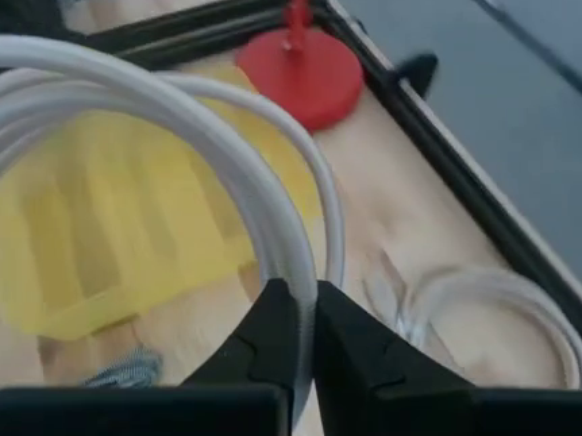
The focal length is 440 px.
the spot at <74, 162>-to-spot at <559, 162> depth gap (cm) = 121.5
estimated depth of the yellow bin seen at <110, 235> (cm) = 40.2
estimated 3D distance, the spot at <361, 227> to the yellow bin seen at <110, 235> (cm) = 23.7
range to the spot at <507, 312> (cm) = 38.3
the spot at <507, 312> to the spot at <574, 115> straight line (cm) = 174.6
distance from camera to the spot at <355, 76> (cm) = 49.7
